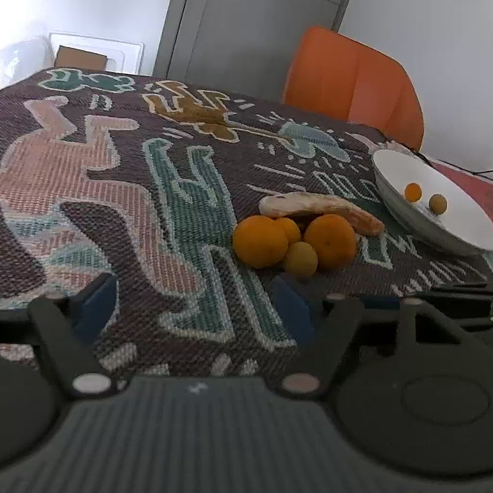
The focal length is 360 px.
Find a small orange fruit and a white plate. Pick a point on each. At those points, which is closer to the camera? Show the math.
Small orange fruit: at (261, 243), depth: about 23.0 cm
White plate: at (465, 217), depth: about 38.6 cm
Comparison: 23.0 < 38.6
Closer: small orange fruit
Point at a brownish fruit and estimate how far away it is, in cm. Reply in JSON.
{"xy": [301, 260], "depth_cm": 23.5}
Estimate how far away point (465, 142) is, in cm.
93.3
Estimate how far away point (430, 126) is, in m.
1.093
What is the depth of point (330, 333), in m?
0.076
